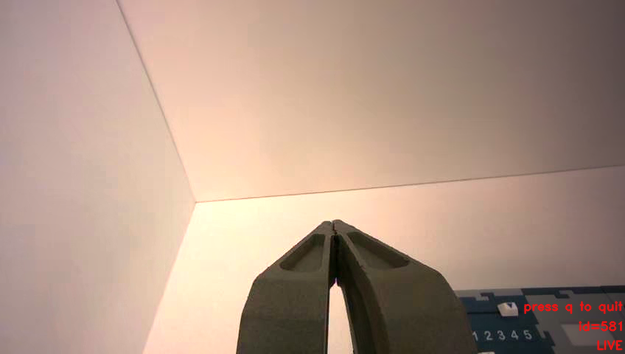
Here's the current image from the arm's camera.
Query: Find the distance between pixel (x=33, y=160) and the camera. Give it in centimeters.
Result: Roughly 32.2 centimeters
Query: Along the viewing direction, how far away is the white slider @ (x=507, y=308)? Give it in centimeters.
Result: Roughly 37.9 centimeters
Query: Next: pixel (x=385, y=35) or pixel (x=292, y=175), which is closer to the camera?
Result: Pixel (x=385, y=35)
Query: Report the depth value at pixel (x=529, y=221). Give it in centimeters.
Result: Roughly 56.2 centimeters
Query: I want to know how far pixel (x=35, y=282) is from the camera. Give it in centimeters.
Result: Roughly 31.4 centimeters
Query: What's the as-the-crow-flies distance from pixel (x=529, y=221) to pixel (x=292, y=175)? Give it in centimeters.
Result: Roughly 44.3 centimeters
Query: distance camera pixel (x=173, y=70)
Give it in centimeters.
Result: Roughly 52.7 centimeters
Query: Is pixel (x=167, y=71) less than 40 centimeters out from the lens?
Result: No
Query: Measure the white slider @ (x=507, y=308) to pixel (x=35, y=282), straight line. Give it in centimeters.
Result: Roughly 51.6 centimeters
